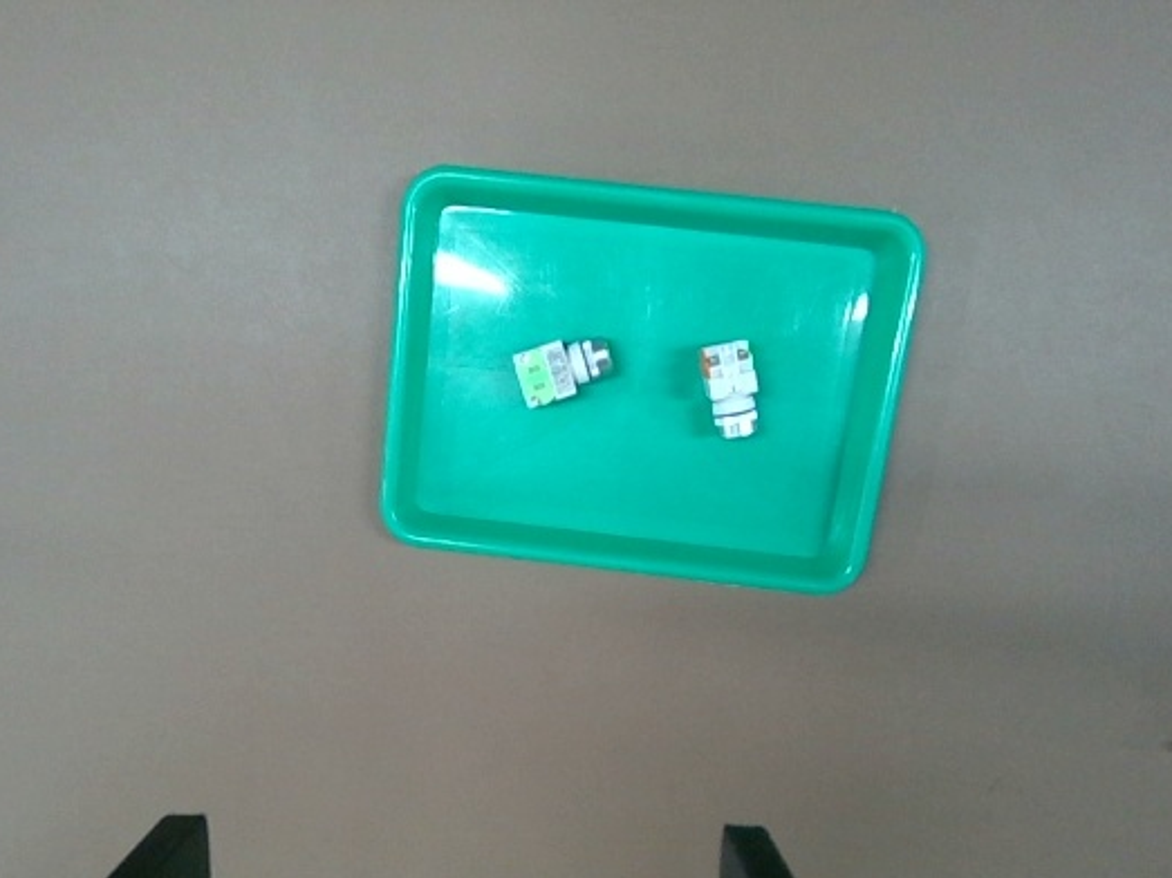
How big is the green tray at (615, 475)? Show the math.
Physical span ≈ 33.6 cm
Edges: (393, 355), (895, 406)
Span in pixels = √((895 − 393)² + (406 − 355)²) = 505 px
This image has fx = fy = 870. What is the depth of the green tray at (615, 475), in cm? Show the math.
Depth = focal length × physical span / span in pixels = 870 × 33.6 / 505 = 57.9 cm
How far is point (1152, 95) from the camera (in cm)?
54.1
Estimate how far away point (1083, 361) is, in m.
0.58
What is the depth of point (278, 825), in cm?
69.6
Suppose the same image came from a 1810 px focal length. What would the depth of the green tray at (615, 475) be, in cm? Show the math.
Depth = focal length × physical span / span in pixels = 1810 × 33.6 / 505 = 120.4 cm
